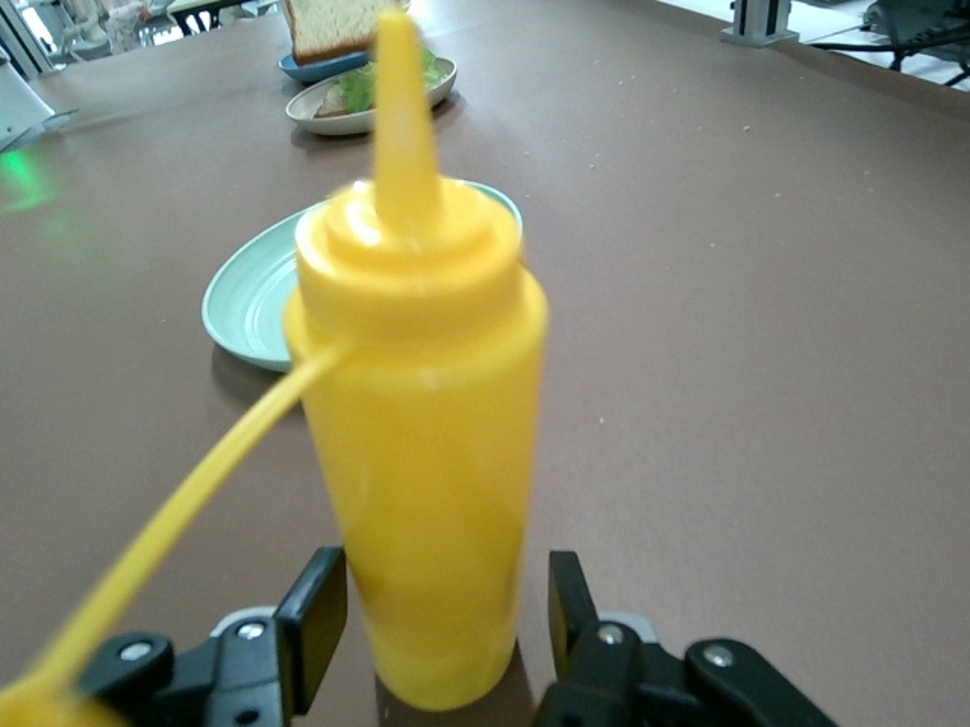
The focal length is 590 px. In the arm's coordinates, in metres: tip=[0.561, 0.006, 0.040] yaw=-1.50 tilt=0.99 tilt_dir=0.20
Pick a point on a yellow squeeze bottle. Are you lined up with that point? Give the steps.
Yellow squeeze bottle: pixel (416, 279)
Going straight down, the gripper lands at: (450, 579)
Offset right in the picture ≈ 0.020 m (measured in the arm's xy plane; from this camera angle, the point appears left of the landing spot)
Offset up in the picture ≈ -0.011 m (measured in the arm's xy plane; from this camera angle, the point appears above the landing spot)
Picture right, in the arm's axes = (cos(yaw), sin(yaw)) = (cos(-1.50), sin(-1.50)) = (0.071, -0.997)
Picture up, in the arm's axes = (-sin(yaw), cos(yaw)) = (0.997, 0.071)
Move = offset right × picture right + offset up × picture up = 0.020 × (0.071, -0.997) + (-0.011) × (0.997, 0.071) = (-0.010, -0.021) m
Goal = tip + move = (0.561, 0.006) + (-0.010, -0.021) = (0.551, -0.015) m
Distance to move = √((-0.010)² + (-0.021)²) = 0.023 m
Lined up (within 0.02 m)? 0.023 ≥ 0.02, so no
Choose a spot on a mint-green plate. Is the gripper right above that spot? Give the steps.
Mint-green plate: pixel (250, 288)
Going straight down, the gripper lands at: (450, 579)
Offset right in the picture ≈ -0.150 m
Offset up in the picture ≈ 0.237 m
Picture right, in the arm's axes = (cos(yaw), sin(yaw)) = (cos(-1.50), sin(-1.50)) = (0.071, -0.997)
Picture up, in the arm's axes = (-sin(yaw), cos(yaw)) = (0.997, 0.071)
Move = offset right × picture right + offset up × picture up = -0.150 × (0.071, -0.997) + 0.237 × (0.997, 0.071) = (0.226, 0.166) m
Goal = tip + move = (0.561, 0.006) + (0.226, 0.166) = (0.787, 0.172) m
Distance to move = √(0.226² + 0.166²) = 0.280 m
Lined up (within 0.02 m)? 0.280 ≥ 0.02, so no
